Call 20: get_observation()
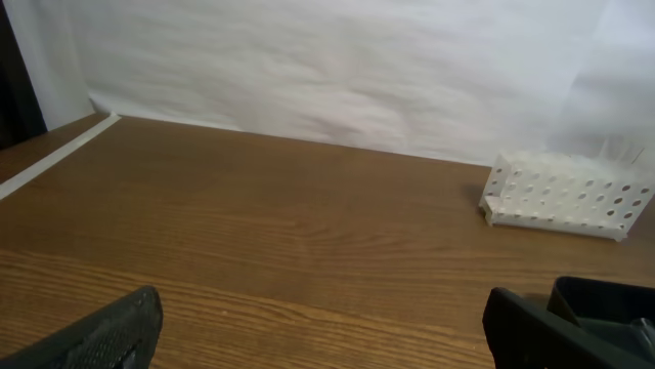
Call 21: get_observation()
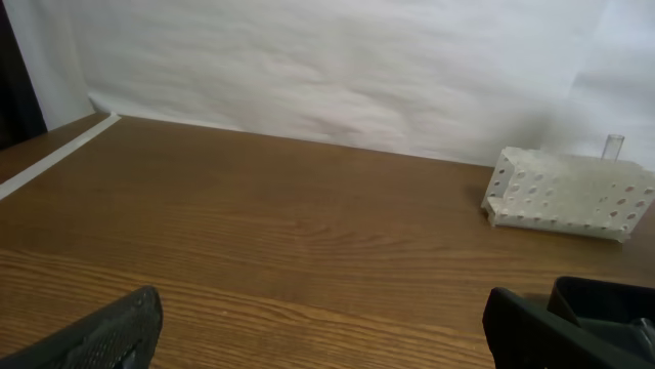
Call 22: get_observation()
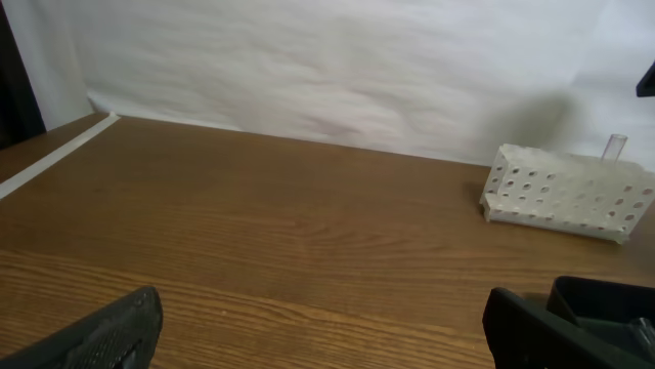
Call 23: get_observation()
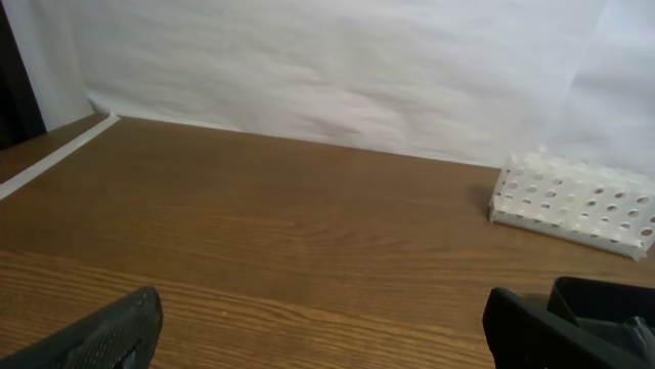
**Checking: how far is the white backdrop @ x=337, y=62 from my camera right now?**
56.5 centimeters

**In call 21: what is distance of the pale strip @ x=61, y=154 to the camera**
52.8 centimeters

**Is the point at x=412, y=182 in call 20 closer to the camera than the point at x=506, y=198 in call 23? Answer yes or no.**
no

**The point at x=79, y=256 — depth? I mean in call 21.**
34.1 centimeters

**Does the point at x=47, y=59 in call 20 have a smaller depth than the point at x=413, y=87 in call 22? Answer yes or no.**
no

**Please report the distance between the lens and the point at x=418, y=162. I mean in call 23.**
60.6 centimeters

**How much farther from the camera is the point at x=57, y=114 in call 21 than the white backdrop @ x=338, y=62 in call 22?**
11.9 centimeters

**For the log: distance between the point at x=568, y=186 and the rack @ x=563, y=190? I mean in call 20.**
0.7 centimeters

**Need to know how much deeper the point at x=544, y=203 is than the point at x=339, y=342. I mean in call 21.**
15.4 centimeters

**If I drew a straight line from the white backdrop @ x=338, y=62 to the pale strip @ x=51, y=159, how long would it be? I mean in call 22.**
48.1 centimeters

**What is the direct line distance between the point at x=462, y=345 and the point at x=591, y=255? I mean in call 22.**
25.3 centimeters

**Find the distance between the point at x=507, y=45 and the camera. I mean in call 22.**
51.4 centimeters

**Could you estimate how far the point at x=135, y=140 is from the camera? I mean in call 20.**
58.9 centimeters

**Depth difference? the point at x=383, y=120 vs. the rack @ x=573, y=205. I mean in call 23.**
17.7 centimeters

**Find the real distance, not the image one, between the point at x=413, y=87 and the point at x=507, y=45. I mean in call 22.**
15.1 centimeters

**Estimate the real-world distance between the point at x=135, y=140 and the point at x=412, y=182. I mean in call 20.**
48.9 centimeters

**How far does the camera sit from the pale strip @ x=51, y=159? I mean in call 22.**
50.8 centimeters

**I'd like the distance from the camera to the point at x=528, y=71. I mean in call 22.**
52.7 centimeters

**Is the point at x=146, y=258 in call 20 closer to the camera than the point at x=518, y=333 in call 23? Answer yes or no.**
no

